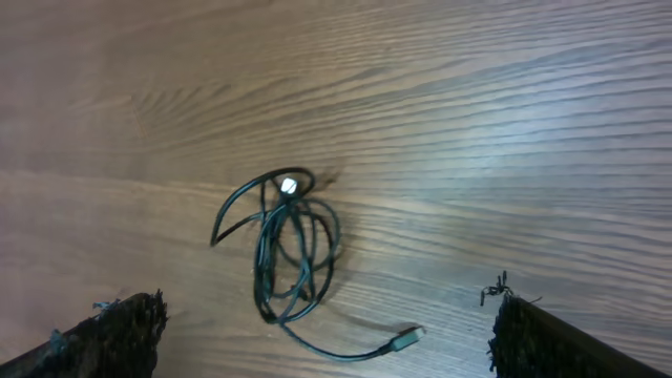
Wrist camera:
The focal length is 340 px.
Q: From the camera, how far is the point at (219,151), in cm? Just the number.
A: 40.3
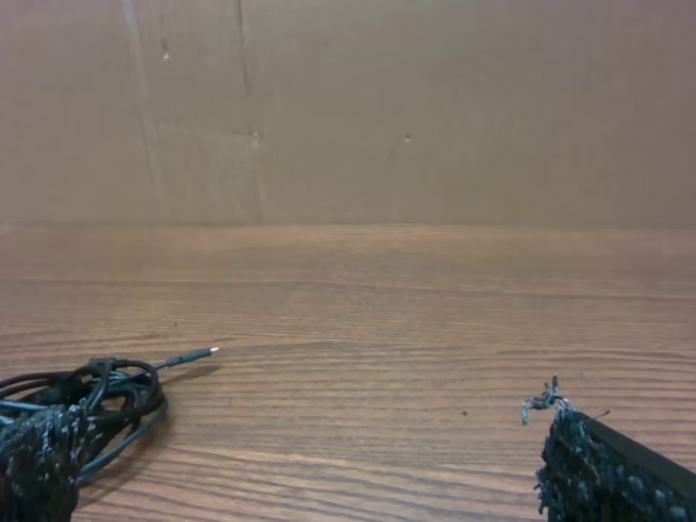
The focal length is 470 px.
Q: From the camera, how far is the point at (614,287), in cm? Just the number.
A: 46.9
